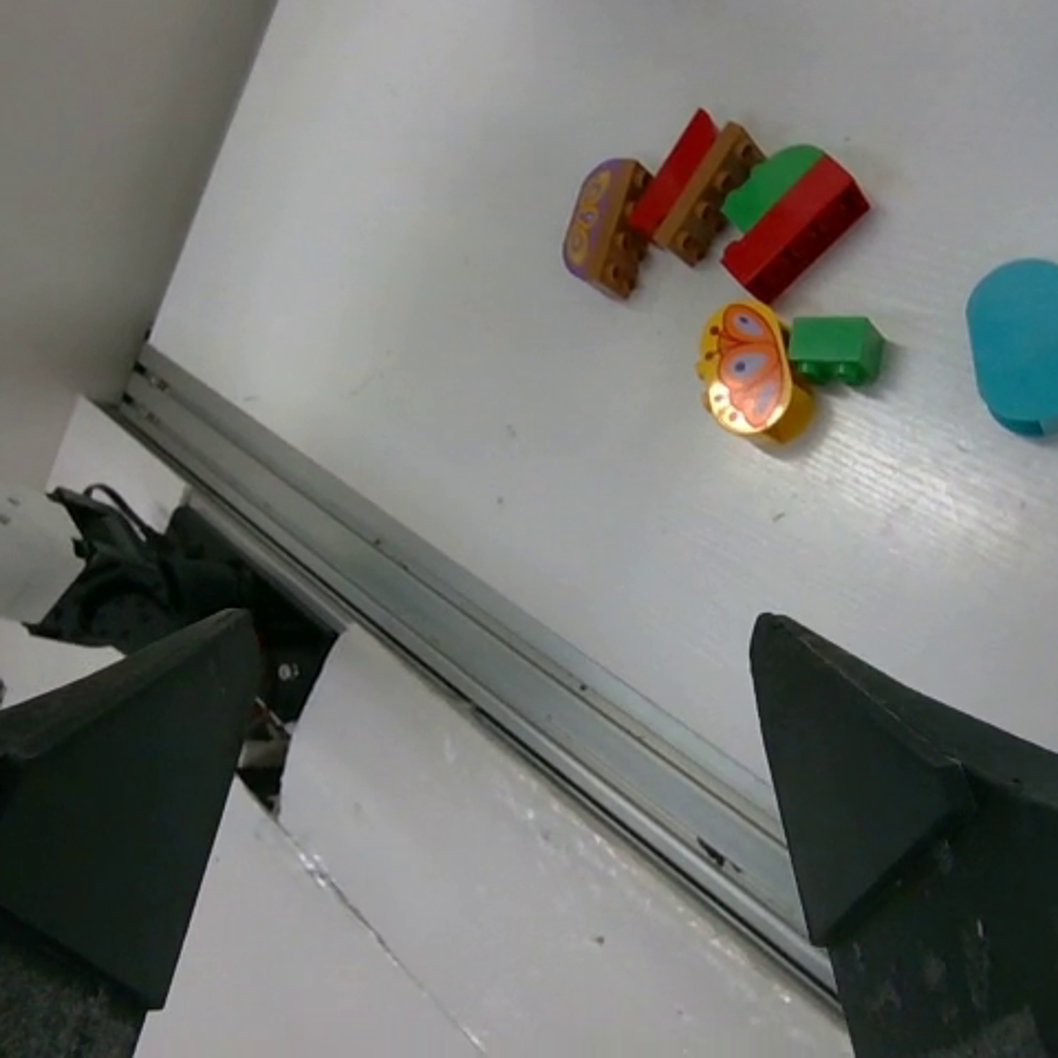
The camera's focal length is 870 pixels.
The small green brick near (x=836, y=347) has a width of 0.027 m.
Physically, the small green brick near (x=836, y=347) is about 0.041 m in length.
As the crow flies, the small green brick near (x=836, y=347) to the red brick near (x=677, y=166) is 0.126 m.
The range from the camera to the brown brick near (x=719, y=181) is 0.407 m.
